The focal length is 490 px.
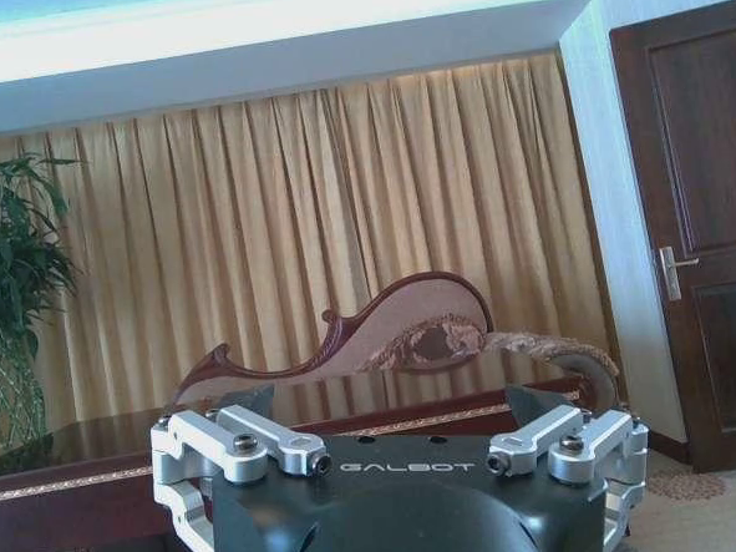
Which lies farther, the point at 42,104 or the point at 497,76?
the point at 497,76

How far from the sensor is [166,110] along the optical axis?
2.99m

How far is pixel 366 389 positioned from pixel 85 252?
2.55 meters

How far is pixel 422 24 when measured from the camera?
2.34 m

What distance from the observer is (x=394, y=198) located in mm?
3065

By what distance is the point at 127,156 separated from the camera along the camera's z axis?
117.49 inches

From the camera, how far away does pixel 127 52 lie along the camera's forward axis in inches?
88.19

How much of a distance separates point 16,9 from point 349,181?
5.846 feet

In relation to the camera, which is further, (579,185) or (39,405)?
(579,185)

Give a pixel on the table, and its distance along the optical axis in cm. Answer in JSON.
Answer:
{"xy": [61, 466], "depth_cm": 85.4}

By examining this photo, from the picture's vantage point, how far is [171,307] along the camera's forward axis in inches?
116.27

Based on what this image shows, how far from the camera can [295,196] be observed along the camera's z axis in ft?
9.80

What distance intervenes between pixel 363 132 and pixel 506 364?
227.6 centimetres

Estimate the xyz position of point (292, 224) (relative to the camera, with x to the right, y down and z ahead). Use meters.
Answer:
(-0.466, -0.315, 2.997)

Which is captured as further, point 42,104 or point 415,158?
point 415,158

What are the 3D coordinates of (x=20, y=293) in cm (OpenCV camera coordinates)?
(-161.8, 8.1, 224.6)

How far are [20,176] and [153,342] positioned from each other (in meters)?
1.14

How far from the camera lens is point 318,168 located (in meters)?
3.00
